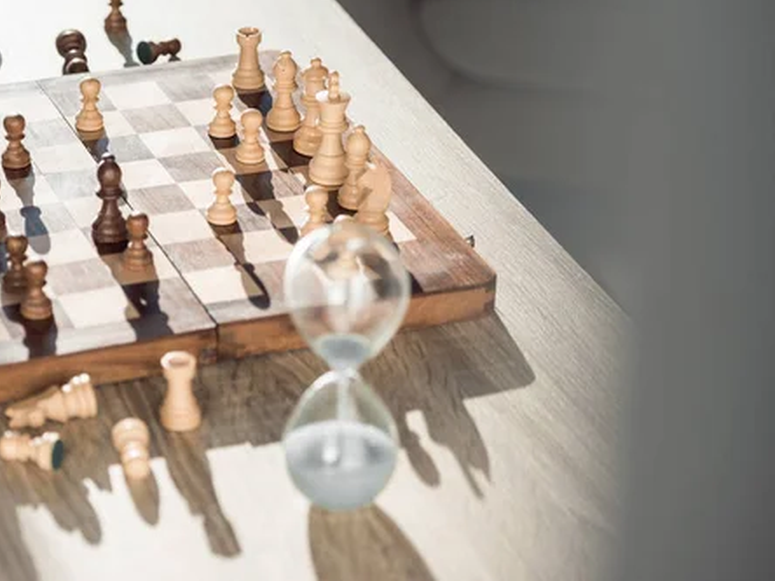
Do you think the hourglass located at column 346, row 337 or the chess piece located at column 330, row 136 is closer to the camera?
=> The hourglass is closest.
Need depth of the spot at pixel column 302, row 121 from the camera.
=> Maybe 1.62m.
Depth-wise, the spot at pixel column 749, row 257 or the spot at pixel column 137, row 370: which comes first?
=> The spot at pixel column 749, row 257 is closer.
